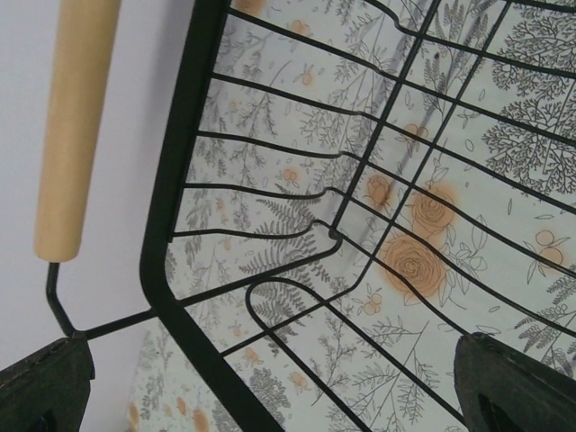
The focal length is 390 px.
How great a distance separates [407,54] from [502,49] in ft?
0.183

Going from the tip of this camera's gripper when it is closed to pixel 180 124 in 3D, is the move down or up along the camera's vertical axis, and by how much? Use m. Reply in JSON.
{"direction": "up", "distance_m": 0.074}

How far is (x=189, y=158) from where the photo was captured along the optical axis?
0.587 ft

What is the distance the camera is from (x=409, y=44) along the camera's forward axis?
256 millimetres

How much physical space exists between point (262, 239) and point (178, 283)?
15.3 centimetres

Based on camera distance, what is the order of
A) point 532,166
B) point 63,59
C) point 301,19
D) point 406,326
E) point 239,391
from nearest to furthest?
point 63,59 < point 239,391 < point 532,166 < point 406,326 < point 301,19

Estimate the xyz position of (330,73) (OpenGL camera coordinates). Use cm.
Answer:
(3.2, 10.8, -29.6)

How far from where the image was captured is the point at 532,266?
22.4 centimetres

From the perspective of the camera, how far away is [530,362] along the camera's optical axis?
0.250 feet

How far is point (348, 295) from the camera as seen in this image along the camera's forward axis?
0.303 m

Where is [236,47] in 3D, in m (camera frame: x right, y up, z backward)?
(-0.048, 0.156, -0.357)

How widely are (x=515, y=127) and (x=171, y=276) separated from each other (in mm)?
378

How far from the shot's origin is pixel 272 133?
1.109ft

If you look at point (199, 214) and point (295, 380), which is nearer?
point (295, 380)

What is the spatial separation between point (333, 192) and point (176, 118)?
16.2 centimetres

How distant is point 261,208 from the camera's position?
355mm

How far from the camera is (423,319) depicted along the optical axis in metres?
0.267

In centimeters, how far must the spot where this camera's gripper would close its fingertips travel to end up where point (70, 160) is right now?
10.7

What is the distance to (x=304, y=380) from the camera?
13.37 inches

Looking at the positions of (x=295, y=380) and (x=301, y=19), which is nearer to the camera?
(x=301, y=19)

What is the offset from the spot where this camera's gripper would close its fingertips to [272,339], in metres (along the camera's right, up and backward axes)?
(-0.011, -0.078, -0.260)

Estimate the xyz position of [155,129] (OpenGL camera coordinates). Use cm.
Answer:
(-13.0, 8.5, -37.4)

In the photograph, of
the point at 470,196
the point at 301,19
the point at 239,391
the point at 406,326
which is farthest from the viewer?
the point at 301,19

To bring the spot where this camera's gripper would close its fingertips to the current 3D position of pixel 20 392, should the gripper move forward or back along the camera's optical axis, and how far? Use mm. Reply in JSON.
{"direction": "back", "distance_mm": 29}

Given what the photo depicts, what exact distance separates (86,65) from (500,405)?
0.153 meters

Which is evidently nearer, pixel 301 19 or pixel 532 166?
pixel 532 166

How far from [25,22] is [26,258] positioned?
20.1 centimetres
